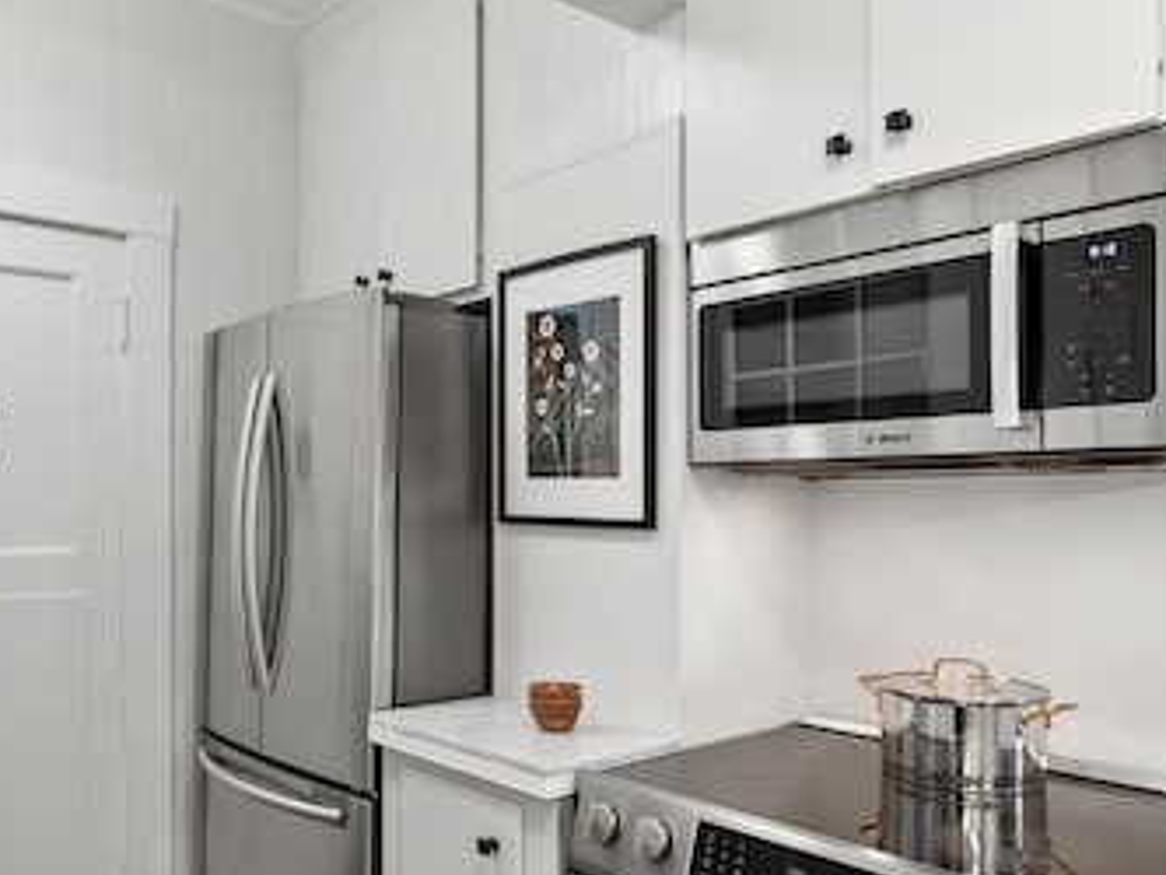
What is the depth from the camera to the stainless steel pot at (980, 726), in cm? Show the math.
Opposite edges: (858, 681), (1047, 748)
Physical size across the line of sight ~ 29.9 cm
Apparent size = sqrt((1047 - 858)**2 + (748 - 681)**2) = 201 px
Focal length ~ 1070 px
Depth = focal length * physical size / apparent size = 1070 * 29.9 / 201 = 159.2 cm
